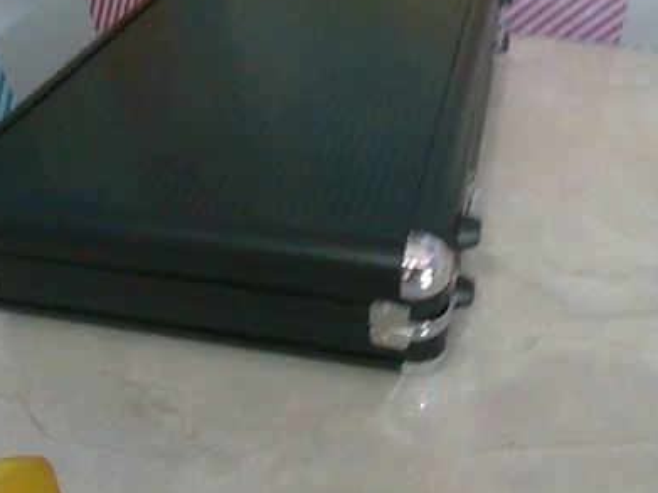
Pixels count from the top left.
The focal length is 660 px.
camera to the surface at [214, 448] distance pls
Estimated at 24cm.
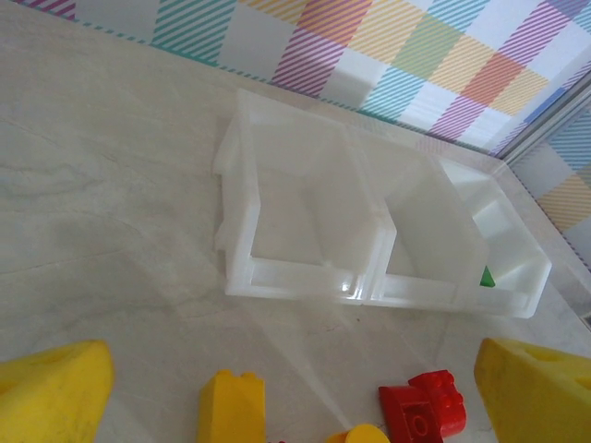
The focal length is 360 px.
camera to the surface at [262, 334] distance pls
Estimated at 28cm.
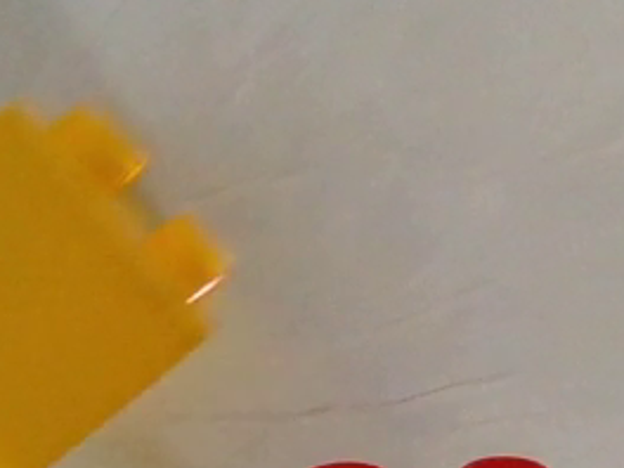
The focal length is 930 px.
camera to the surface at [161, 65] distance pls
Estimated at 13cm.
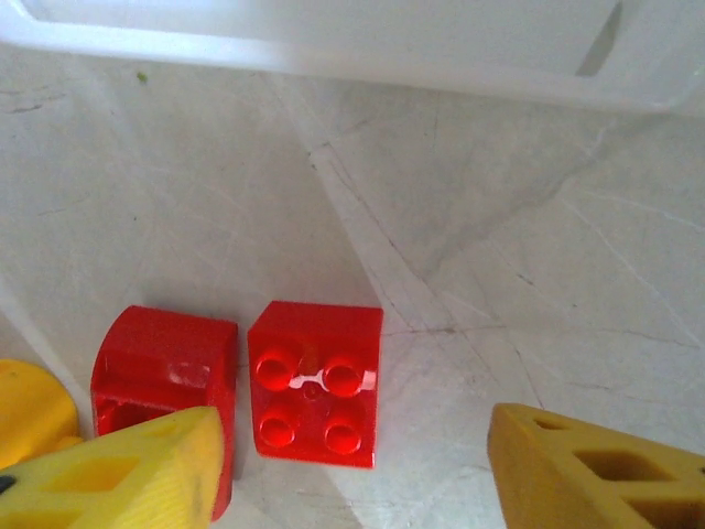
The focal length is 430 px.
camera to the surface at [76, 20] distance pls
Estimated at 10cm.
